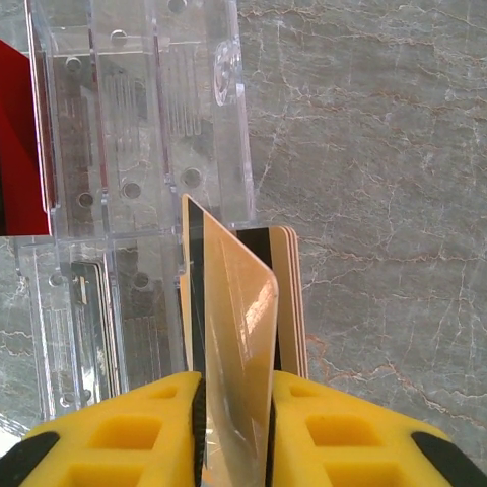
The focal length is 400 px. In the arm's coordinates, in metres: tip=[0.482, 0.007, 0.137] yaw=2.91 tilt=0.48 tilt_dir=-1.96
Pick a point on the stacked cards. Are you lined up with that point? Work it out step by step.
Stacked cards: pixel (290, 304)
Spot straight below the gripper: (235, 389)
Gap right in the image ≈ 0.016 m
Gap up in the image ≈ 0.018 m
Image right, in the arm's axes = (cos(yaw), sin(yaw)) = (cos(2.91), sin(2.91)) = (-0.973, 0.230)
Image up, in the arm's axes = (-sin(yaw), cos(yaw)) = (-0.230, -0.973)
Move = gap right × image right + gap up × image up = 0.016 × (-0.973, 0.230) + 0.018 × (-0.230, -0.973) = (-0.020, -0.014) m
New position = tip + move = (0.482, 0.007) + (-0.020, -0.014) = (0.462, -0.007) m
Distance to move = √((-0.020)² + (-0.014)²) = 0.024 m
Lined up (within 0.02 m)? 0.024 ≥ 0.02, so no
